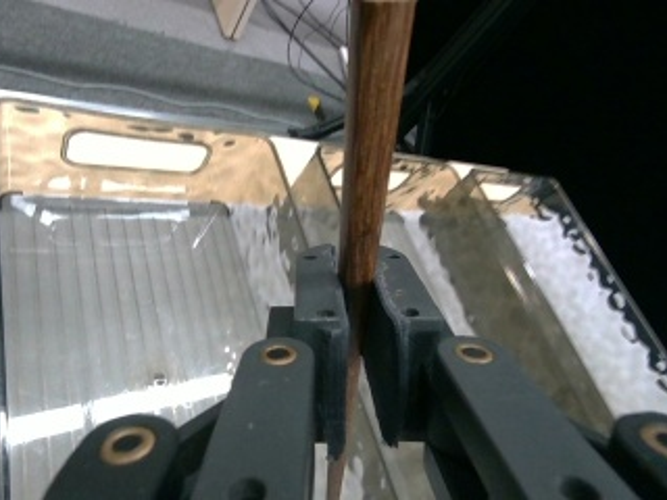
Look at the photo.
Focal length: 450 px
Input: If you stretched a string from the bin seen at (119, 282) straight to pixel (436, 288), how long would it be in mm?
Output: Around 274mm.
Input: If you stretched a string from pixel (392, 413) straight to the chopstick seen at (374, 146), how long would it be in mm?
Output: Around 46mm.
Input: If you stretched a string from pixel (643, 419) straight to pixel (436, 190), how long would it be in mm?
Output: Around 390mm.
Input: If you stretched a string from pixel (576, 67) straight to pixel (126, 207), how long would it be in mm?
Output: Around 1256mm.
